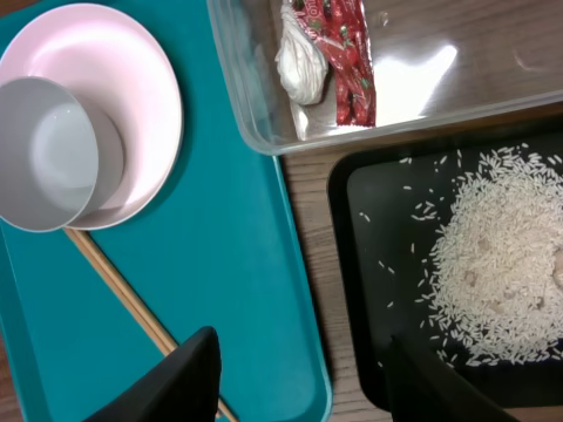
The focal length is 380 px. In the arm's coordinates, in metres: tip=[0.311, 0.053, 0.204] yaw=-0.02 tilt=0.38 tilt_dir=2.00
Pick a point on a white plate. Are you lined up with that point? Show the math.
White plate: at (85, 47)
Spot straight below the gripper: (348, 230)
Offset right in the picture ≈ -0.229 m
Offset up in the picture ≈ 0.152 m
Picture right, in the arm's axes = (cos(yaw), sin(yaw)) = (cos(-0.02), sin(-0.02)) = (1.000, -0.020)
Picture up, in the arm's axes = (-sin(yaw), cos(yaw)) = (0.020, 1.000)
Move = offset right × picture right + offset up × picture up = -0.229 × (1.000, -0.020) + 0.152 × (0.020, 1.000) = (-0.226, 0.157) m
Target = tip + move = (0.311, 0.053) + (-0.226, 0.157) = (0.085, 0.210) m
Distance to move = √((-0.226)² + 0.157²) = 0.275 m
Lined up (within 0.02 m)? 0.275 ≥ 0.02, so no
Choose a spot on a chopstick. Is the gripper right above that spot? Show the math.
Chopstick: at (79, 236)
Spot straight below the gripper: (348, 230)
Offset right in the picture ≈ -0.242 m
Offset up in the picture ≈ -0.013 m
Picture right, in the arm's axes = (cos(yaw), sin(yaw)) = (cos(-0.02), sin(-0.02)) = (1.000, -0.020)
Picture up, in the arm's axes = (-sin(yaw), cos(yaw)) = (0.020, 1.000)
Move = offset right × picture right + offset up × picture up = -0.242 × (1.000, -0.020) + (-0.013) × (0.020, 1.000) = (-0.242, -0.008) m
Target = tip + move = (0.311, 0.053) + (-0.242, -0.008) = (0.069, 0.045) m
Distance to move = √((-0.242)² + (-0.008)²) = 0.242 m
Lined up (within 0.02 m)? 0.242 ≥ 0.02, so no
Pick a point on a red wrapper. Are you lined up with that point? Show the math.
Red wrapper: at (324, 25)
Spot straight below the gripper: (348, 230)
Offset right in the picture ≈ -0.017 m
Offset up in the picture ≈ 0.145 m
Picture right, in the arm's axes = (cos(yaw), sin(yaw)) = (cos(-0.02), sin(-0.02)) = (1.000, -0.020)
Picture up, in the arm's axes = (-sin(yaw), cos(yaw)) = (0.020, 1.000)
Move = offset right × picture right + offset up × picture up = -0.017 × (1.000, -0.020) + 0.145 × (0.020, 1.000) = (-0.014, 0.145) m
Target = tip + move = (0.311, 0.053) + (-0.014, 0.145) = (0.297, 0.198) m
Distance to move = √((-0.014)² + 0.145²) = 0.146 m
Lined up (within 0.02 m)? 0.146 ≥ 0.02, so no
